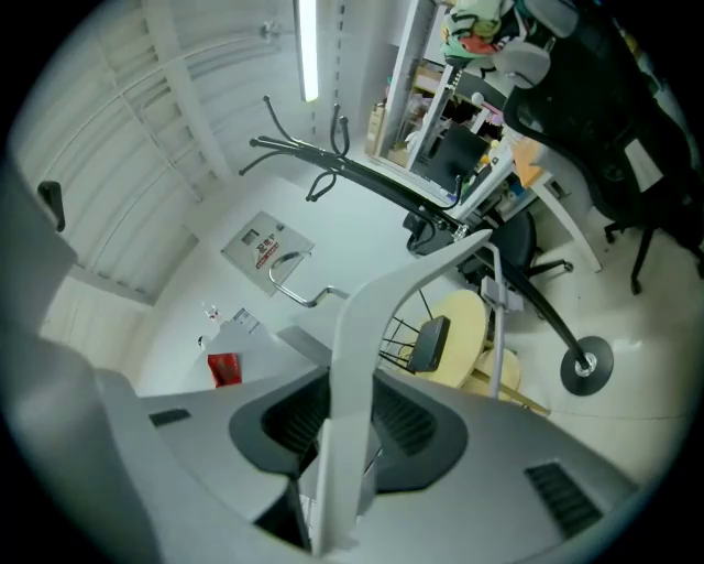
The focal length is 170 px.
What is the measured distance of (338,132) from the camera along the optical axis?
2.239 meters

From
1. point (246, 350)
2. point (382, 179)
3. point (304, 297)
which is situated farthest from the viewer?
point (304, 297)

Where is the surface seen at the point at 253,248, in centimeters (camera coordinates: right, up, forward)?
(-73.5, 24.4, 113.9)

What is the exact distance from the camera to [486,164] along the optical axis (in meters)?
1.057

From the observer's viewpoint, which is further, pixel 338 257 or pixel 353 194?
pixel 353 194

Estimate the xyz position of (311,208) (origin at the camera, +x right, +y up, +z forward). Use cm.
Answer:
(-32.9, 60.2, 130.8)

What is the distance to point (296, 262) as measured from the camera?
3.727 ft

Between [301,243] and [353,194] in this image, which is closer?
[301,243]

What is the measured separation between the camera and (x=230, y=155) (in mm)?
1296

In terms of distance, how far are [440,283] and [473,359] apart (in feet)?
2.879

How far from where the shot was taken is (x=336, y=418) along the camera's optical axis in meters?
0.091

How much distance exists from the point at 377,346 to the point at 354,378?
0.088 ft

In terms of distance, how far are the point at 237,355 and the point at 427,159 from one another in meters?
3.015

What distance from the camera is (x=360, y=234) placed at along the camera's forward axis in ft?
4.171

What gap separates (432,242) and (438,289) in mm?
369

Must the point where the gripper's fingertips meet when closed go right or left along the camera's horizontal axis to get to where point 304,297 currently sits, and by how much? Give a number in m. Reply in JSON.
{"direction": "left", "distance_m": 0.301}

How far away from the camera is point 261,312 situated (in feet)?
3.310

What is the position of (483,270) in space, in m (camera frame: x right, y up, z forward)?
(0.826, 0.065, 0.880)

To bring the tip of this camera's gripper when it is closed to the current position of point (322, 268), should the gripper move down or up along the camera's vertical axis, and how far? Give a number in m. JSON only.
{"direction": "up", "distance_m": 0.141}

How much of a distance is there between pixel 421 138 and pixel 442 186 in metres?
0.584

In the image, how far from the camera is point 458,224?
391 mm

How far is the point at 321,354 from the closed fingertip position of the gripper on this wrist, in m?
0.966

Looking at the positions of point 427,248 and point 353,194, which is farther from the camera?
point 353,194

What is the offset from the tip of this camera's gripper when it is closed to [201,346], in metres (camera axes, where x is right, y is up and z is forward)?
(-0.770, -0.288, 0.554)

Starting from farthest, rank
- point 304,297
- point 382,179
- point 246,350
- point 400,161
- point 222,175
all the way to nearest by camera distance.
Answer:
1. point 400,161
2. point 222,175
3. point 304,297
4. point 246,350
5. point 382,179

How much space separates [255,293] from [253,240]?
1.395 feet

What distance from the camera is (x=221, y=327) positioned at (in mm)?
638
